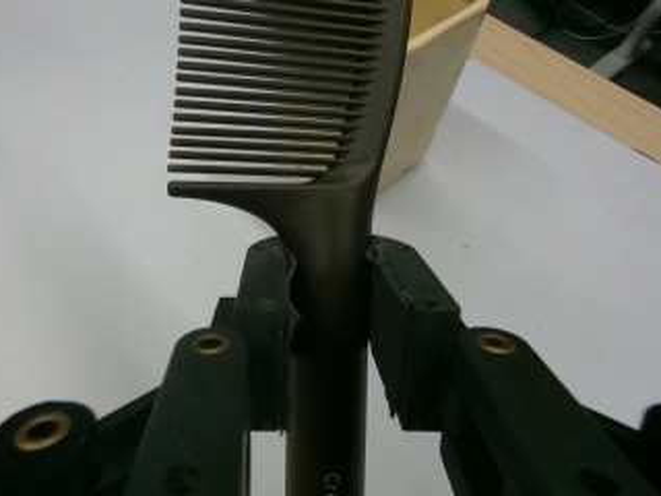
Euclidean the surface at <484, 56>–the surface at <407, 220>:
21.6 cm
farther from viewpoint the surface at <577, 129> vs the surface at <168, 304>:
the surface at <577, 129>
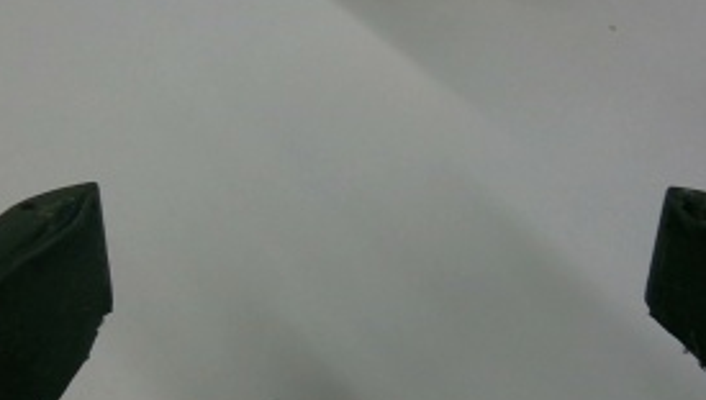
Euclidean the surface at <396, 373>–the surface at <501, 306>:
4.1 cm
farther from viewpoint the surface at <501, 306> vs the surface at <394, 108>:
the surface at <394, 108>
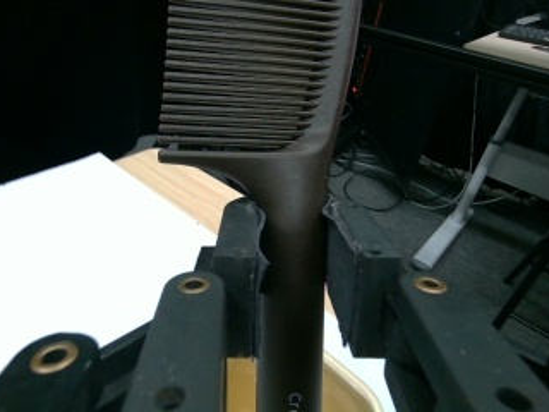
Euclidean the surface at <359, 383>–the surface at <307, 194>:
10.6 cm
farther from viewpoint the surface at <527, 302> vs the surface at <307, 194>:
the surface at <527, 302>
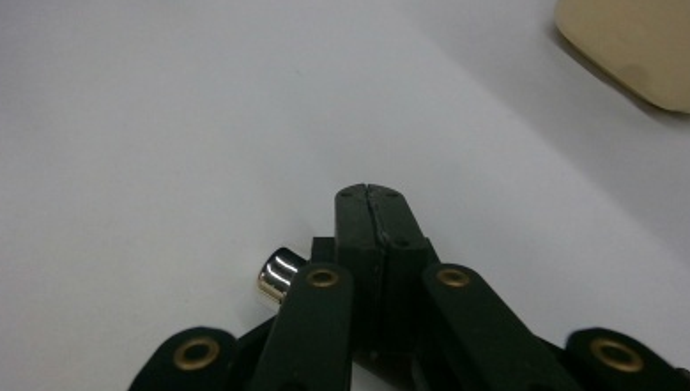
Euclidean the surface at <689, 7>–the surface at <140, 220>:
20.1 cm
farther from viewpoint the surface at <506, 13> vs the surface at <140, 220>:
the surface at <506, 13>
